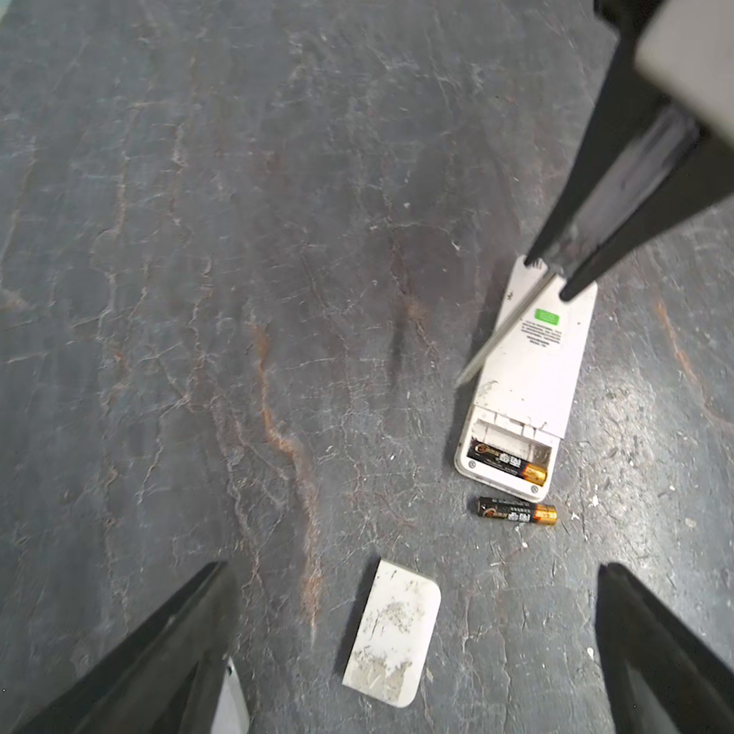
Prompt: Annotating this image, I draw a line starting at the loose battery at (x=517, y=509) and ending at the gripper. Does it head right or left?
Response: left

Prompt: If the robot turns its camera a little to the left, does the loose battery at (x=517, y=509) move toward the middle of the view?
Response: no

